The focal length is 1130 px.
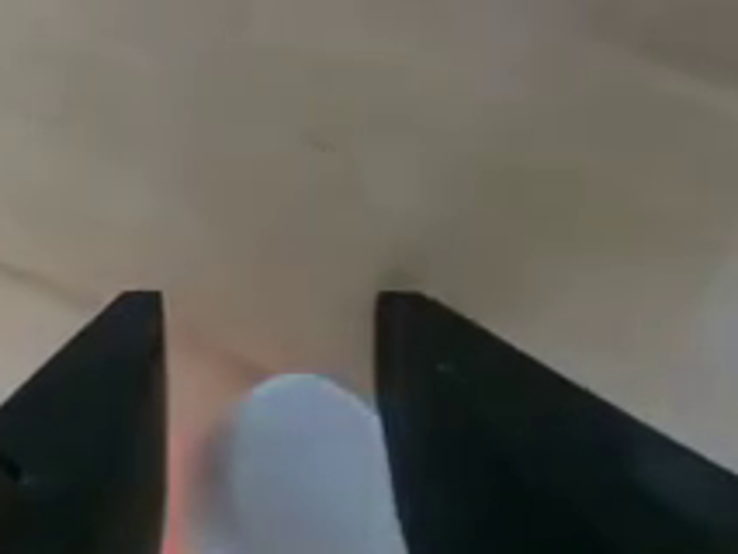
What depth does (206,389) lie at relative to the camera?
125 millimetres

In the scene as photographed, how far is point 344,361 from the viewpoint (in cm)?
11.7

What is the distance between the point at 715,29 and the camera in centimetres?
8.9

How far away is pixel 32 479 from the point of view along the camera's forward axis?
6.7 cm

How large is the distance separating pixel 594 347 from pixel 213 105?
0.137ft

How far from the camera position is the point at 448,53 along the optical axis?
9.5 centimetres

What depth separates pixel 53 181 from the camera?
113mm

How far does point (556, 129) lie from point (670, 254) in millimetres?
15

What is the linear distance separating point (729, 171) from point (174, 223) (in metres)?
0.052

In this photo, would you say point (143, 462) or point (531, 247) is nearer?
point (143, 462)

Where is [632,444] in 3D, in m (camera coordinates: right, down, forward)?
(0.017, 0.011, 0.079)

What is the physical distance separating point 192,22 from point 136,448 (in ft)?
0.135

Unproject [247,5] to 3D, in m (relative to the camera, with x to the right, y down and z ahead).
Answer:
(-0.011, -0.024, 0.096)

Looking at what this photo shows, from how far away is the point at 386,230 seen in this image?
10.7 cm

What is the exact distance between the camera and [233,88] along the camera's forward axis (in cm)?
10.1

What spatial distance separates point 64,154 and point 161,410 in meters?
0.037

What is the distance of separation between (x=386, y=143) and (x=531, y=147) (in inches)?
0.50

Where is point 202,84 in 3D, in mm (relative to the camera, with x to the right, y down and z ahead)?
(-16, -18, 102)

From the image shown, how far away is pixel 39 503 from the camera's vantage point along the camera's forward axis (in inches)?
2.54

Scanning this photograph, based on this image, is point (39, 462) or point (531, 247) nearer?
point (39, 462)
